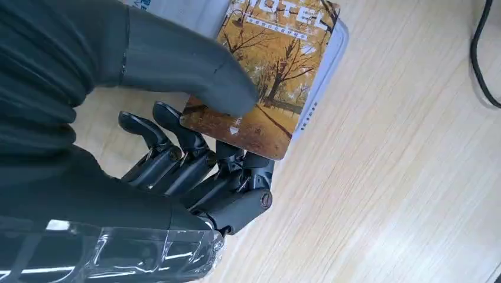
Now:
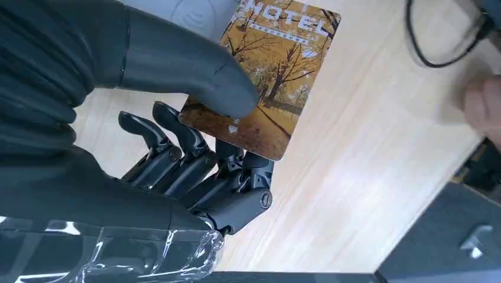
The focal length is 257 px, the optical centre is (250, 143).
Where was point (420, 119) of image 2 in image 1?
[488, 167]
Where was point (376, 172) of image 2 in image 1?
[438, 228]
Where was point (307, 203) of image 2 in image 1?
[359, 261]
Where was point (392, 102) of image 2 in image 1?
[456, 146]
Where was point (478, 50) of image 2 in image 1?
out of view
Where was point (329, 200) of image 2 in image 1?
[384, 258]
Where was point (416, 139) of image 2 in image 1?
[484, 191]
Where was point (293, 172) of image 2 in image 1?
[346, 222]
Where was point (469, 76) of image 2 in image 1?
out of view
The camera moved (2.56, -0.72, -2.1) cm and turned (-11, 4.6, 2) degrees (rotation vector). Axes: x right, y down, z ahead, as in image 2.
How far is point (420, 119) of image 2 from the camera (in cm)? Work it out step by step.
In image 1: (488, 167)
Lens distortion: small
Without the rotation = (488, 167) rotated by (11, -4.6, -2) degrees = (453, 110)
Parallax in x = 453 − 420 = 33 px
Pixels from centre = 453 − 250 = 203 px
Depth = (focal length × move right − pixels from centre × move ahead) ÷ parallax = (257 × 2.56 − 203 × (-2.1)) ÷ 33 = (657.92 − (-426.3)) ÷ 33 = 1084.22 ÷ 33 = 32.9 cm
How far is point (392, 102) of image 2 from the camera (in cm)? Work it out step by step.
In image 1: (456, 146)
Lens distortion: small
Without the rotation = (456, 146) rotated by (11, -4.6, -2) degrees = (427, 91)
Parallax in x = 427 − 392 = 35 px
Pixels from centre = 427 − 250 = 177 px
Depth = (focal length × move right − pixels from centre × move ahead) ÷ parallax = (257 × 2.56 − 177 × (-2.1)) ÷ 35 = (657.92 − (-371.7)) ÷ 35 = 1029.62 ÷ 35 = 29.4 cm
